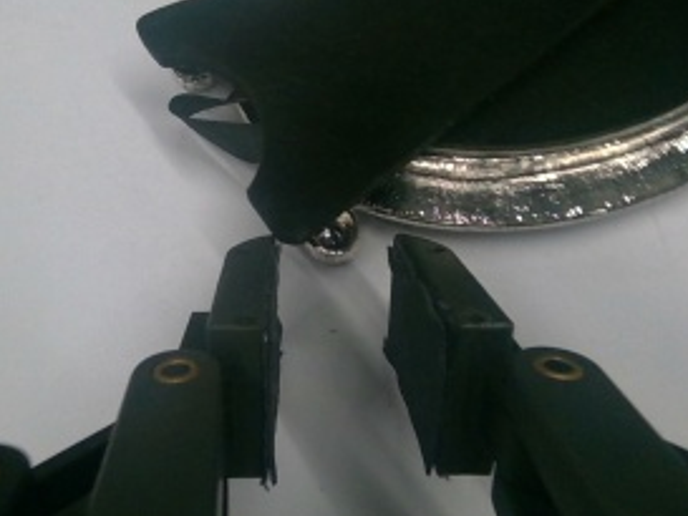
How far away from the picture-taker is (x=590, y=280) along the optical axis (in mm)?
119

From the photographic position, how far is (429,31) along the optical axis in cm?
12.7

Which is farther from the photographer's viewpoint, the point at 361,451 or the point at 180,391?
the point at 361,451

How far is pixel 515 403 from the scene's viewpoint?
6.4cm

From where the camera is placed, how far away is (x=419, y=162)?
12.4 centimetres

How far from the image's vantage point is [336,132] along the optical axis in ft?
0.38

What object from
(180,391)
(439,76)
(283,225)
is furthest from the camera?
(439,76)

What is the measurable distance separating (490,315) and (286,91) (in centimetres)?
7.1

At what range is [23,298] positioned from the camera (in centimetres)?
11.1

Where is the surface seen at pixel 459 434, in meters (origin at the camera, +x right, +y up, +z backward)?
(0.015, -0.023, -0.073)

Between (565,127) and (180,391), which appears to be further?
(565,127)

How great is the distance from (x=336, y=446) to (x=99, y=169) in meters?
0.08

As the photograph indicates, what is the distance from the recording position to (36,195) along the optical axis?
0.12 metres

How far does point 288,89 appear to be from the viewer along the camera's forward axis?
4.65 inches

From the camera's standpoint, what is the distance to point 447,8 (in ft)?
0.42

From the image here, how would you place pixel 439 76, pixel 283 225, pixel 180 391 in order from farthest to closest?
1. pixel 439 76
2. pixel 283 225
3. pixel 180 391

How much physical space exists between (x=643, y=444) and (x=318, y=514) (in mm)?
62

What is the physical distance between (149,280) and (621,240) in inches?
3.98

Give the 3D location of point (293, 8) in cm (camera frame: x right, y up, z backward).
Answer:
(-1.2, 5.9, -12.7)

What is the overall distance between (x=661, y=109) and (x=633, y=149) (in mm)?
12

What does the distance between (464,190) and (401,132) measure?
0.065ft

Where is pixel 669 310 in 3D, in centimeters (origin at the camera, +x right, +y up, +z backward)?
(6.5, -1.1, -11.7)

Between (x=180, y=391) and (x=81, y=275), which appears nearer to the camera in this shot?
(x=180, y=391)
